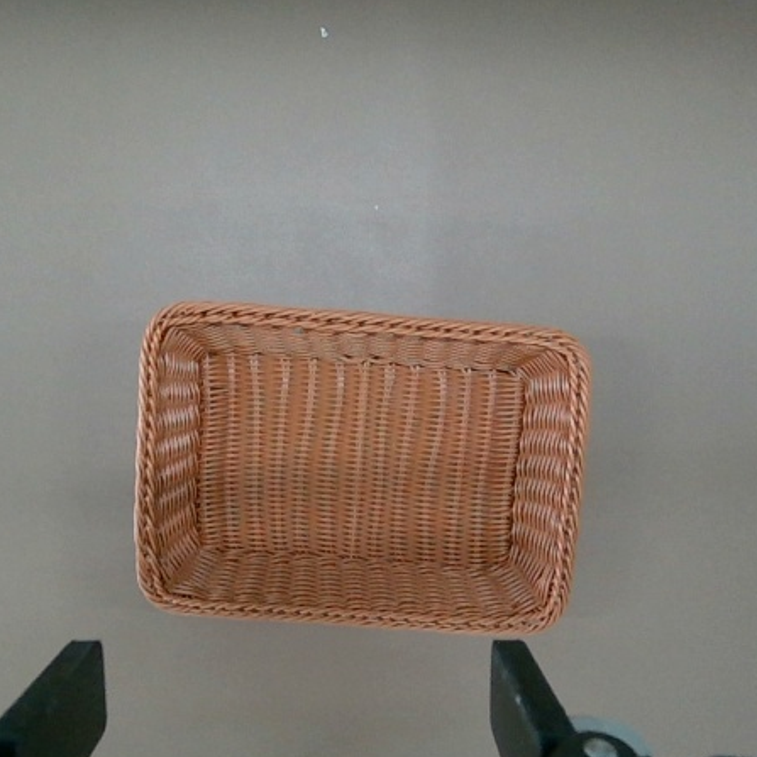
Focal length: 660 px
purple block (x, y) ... not visible
